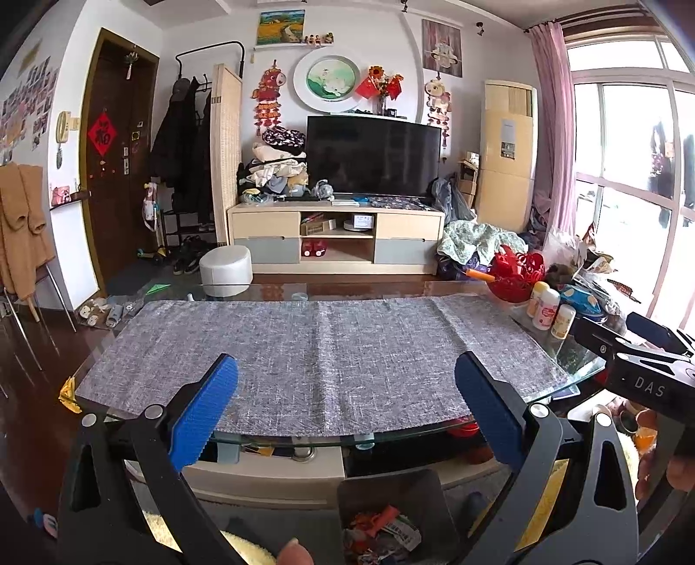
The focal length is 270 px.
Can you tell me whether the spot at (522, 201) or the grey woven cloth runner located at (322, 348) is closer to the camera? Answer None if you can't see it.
The nearer one is the grey woven cloth runner located at (322, 348).

